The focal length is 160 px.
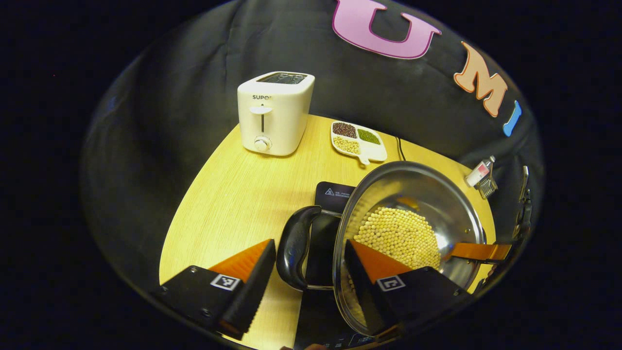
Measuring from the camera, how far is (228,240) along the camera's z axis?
0.602ft

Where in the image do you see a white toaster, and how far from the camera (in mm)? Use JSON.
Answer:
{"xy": [274, 113], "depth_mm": 221}

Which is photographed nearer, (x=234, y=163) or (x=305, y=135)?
(x=234, y=163)

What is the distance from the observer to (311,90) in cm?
29.0

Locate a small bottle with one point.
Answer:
[479, 172]

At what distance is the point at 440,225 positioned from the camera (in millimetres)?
189

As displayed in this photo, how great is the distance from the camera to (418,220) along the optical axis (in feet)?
0.648

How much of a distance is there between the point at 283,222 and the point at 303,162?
0.476 ft

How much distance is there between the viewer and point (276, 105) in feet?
0.689

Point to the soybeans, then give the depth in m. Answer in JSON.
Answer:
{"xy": [399, 236], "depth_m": 0.177}

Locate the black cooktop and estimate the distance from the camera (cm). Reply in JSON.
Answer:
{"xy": [335, 194], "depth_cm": 21.0}

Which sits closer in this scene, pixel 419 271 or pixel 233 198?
pixel 419 271

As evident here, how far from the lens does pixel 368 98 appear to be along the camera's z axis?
1.213 ft

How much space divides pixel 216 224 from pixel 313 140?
28.9cm

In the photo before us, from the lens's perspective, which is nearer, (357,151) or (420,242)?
(420,242)

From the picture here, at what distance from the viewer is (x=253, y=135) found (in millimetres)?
258

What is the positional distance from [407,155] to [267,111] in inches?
16.16

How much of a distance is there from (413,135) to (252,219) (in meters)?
0.555

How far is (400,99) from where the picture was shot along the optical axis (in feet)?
1.128

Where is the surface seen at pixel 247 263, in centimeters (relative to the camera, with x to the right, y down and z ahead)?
(-4.8, 7.1, 9.2)

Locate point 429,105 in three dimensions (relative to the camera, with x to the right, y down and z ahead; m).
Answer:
(0.368, -0.259, 0.328)
